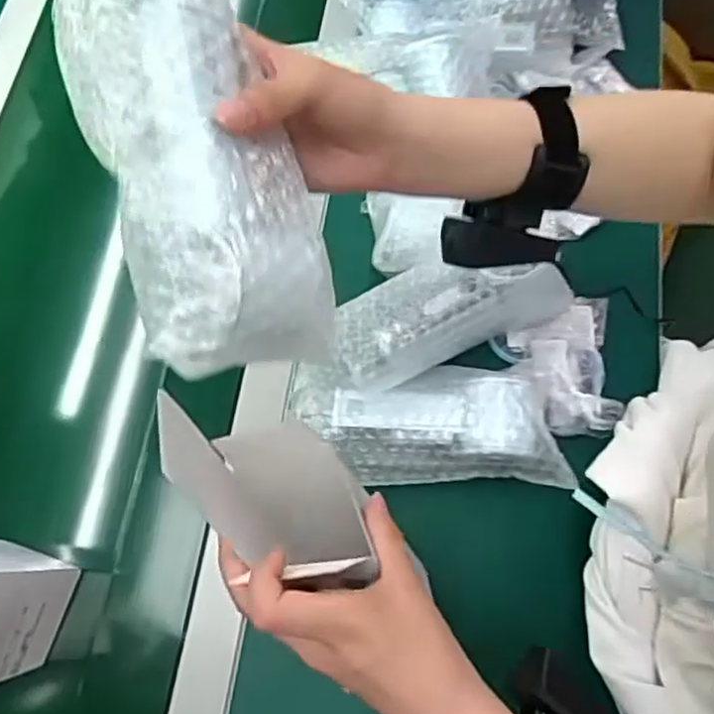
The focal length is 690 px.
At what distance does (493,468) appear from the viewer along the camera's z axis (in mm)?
508

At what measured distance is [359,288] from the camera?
0.593 metres

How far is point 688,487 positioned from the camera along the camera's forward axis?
442 millimetres

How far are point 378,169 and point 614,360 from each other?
33.1cm

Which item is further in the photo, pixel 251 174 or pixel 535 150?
pixel 535 150

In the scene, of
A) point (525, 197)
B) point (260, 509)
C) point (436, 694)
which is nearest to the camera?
point (436, 694)

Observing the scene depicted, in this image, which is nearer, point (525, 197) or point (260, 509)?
point (525, 197)

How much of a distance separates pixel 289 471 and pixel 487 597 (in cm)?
23.6

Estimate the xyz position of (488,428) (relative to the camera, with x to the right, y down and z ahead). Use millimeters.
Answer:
(94, 51, 501)

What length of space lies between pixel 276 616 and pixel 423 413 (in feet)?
0.733

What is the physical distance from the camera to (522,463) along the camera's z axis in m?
0.503

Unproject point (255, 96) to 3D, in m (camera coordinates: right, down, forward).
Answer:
(-0.044, -0.111, 0.286)

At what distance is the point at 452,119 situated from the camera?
0.346 m

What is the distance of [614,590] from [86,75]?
0.424m

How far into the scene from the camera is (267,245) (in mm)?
272

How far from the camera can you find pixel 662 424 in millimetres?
465

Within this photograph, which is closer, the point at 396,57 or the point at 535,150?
the point at 535,150

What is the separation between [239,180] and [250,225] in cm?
2.2

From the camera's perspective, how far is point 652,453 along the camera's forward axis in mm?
462

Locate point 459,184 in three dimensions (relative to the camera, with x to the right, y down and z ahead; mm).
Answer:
(54, -91, 361)

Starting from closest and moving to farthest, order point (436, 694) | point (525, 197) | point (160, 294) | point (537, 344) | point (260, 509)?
1. point (160, 294)
2. point (436, 694)
3. point (525, 197)
4. point (260, 509)
5. point (537, 344)

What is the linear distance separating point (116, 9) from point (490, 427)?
359 mm

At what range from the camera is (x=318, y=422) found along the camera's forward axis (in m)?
0.521
